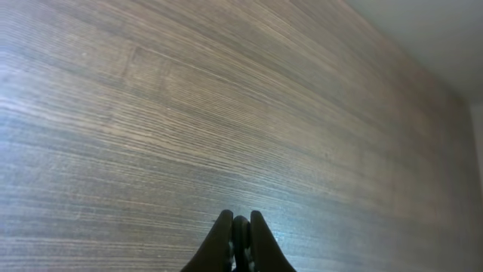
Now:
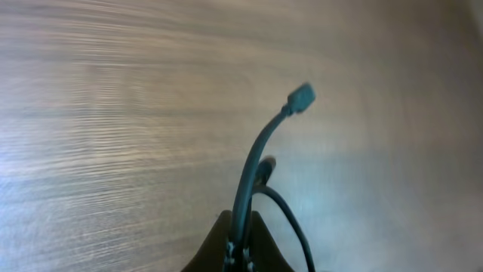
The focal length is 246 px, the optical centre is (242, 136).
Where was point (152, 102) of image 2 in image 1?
[178, 96]
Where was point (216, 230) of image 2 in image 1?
on the gripper
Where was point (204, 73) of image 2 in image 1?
[231, 87]
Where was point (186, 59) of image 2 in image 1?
[219, 69]
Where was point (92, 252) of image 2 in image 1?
[79, 214]
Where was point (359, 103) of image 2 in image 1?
[354, 160]
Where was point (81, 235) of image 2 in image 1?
[75, 194]
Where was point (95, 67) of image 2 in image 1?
[140, 49]
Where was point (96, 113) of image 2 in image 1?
[128, 89]
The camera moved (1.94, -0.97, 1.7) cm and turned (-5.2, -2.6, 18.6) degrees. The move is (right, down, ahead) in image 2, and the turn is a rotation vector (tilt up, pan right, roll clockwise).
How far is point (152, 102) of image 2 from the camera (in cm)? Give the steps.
In image 1: (178, 96)
Lens distortion: small
Corrected for the turn = (178, 96) rotated by (5.2, 2.6, -18.6) degrees = (176, 95)
Parallax in x = 176 − 152 = 24 px
Pixels from centre = 176 − 242 = -66 px
Depth = (focal length × move right − pixels from centre × move ahead) ÷ parallax = (246 × 1.94 − (-66) × 1.7) ÷ 24 = (477.24 − (-112.2)) ÷ 24 = 589.44 ÷ 24 = 24.6 cm
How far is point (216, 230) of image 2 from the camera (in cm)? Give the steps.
In image 1: it moves with the camera, so can't triangulate
Depth by eye ≈ 7.4 cm
